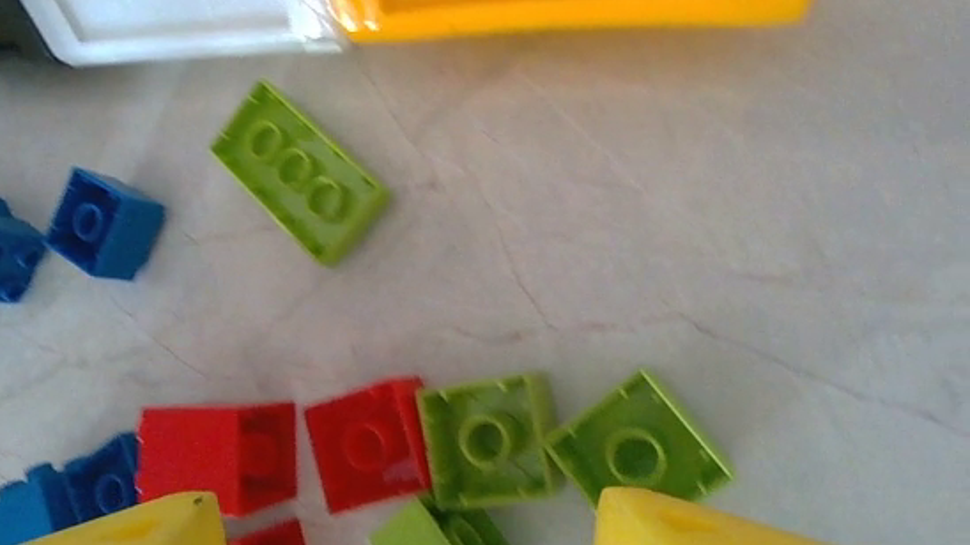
Q1. If the red lego seen at (232, 452) were pushed toward the left edge of the photo, would it get horizontally farther from the square lime brick seen at (638, 439)?
A1. yes

Q2. Suppose you tipped the photo onto its side so its top edge faced right. Which of the studded lime brick seen at (326, 200) or the red lego seen at (232, 452) would sit nearer the left edge?
A2. the red lego

Q3. If the robot visits the square lime brick seen at (638, 439) first and then the red lego seen at (232, 452), which way does it travel between them, right or left?
A3. left

Q4. If the picture loses rows of pixels from its bottom, does the red lego seen at (232, 452) outlast the studded lime brick seen at (326, 200)?
A4. no

